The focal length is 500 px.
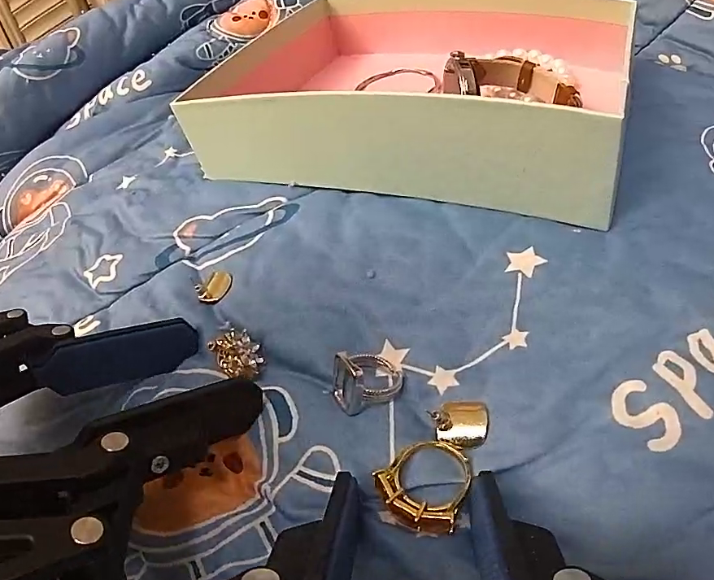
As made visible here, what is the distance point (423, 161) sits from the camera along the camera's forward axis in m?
0.185

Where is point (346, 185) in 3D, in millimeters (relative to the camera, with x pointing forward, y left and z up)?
(216, 5, 45)

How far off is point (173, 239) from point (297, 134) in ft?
0.242

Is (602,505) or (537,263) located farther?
(537,263)

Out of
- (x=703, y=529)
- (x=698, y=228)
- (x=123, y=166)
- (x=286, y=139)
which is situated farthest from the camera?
(x=123, y=166)

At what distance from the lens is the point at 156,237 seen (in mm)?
226

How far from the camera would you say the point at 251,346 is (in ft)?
0.533

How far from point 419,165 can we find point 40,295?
0.191 meters

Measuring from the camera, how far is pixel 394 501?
0.375 ft

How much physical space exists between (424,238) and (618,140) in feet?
0.253

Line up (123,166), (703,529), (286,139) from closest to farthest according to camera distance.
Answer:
1. (703,529)
2. (286,139)
3. (123,166)

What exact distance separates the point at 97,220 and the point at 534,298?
225 millimetres

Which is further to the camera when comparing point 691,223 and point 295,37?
point 295,37

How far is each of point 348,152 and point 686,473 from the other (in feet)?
0.544

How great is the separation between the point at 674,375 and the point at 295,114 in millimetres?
167

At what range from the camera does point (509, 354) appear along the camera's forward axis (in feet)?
0.458

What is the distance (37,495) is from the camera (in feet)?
0.277

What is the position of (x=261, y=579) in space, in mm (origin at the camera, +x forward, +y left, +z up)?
(74, 18, -48)

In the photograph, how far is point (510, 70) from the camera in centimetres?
22.1

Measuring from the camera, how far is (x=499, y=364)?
0.454 ft

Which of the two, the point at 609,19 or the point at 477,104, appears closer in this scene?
the point at 477,104

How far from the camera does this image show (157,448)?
0.112m

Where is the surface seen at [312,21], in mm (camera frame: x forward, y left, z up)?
(299, 33, 179)
